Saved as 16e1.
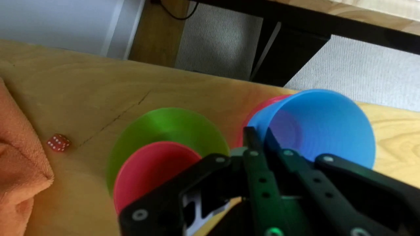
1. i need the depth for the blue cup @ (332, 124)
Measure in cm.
Somewhere near 19.0 centimeters.
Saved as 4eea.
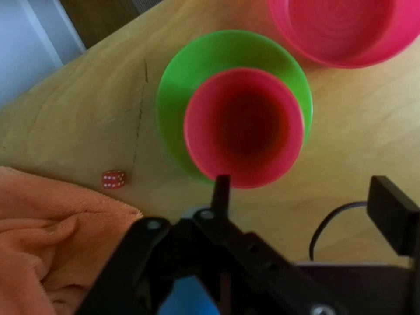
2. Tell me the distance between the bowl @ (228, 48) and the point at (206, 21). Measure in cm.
About 4.9 centimeters.
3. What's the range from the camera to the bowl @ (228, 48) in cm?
Roughly 25.1 centimeters from the viewpoint.
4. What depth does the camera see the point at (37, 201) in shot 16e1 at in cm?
Depth: 26.4 centimeters.
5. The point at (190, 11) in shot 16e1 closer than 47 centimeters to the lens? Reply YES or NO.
NO.
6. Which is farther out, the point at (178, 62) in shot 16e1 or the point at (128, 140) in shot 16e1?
The point at (178, 62) in shot 16e1 is farther.
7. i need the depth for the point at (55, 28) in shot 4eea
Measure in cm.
Somewhere near 104.8 centimeters.
